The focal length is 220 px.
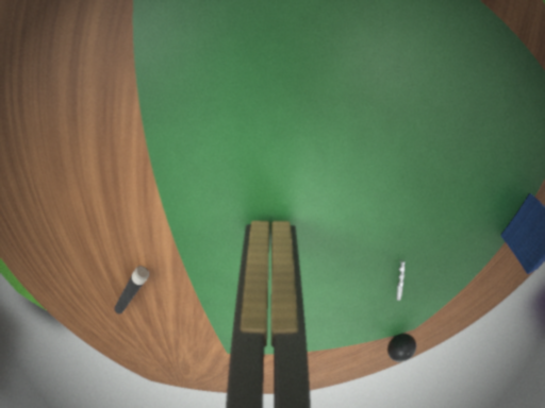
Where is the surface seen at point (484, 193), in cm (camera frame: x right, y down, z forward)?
(11.8, -0.6, 8.1)

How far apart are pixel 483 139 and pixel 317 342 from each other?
228mm

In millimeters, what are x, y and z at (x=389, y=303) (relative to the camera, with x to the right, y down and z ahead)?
(94, 81, 148)

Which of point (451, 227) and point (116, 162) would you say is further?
point (451, 227)

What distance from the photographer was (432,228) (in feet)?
0.308

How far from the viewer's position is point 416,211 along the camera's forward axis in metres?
0.085

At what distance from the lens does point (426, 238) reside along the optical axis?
9.8 cm

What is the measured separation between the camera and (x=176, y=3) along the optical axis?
36 millimetres

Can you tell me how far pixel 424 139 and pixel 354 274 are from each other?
8.0 centimetres

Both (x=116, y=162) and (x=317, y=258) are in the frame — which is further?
(x=317, y=258)

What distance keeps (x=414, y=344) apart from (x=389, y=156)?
0.284m

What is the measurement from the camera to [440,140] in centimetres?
6.3

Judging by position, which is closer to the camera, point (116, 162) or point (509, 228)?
point (116, 162)

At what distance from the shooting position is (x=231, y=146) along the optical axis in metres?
0.063

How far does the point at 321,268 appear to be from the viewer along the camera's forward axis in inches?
4.15

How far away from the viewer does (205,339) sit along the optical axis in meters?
0.180

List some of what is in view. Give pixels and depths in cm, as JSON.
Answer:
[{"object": "ball", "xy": [401, 347], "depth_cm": 20.5}, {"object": "pen", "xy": [131, 288], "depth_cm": 10.2}]

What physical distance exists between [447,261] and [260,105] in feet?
0.524
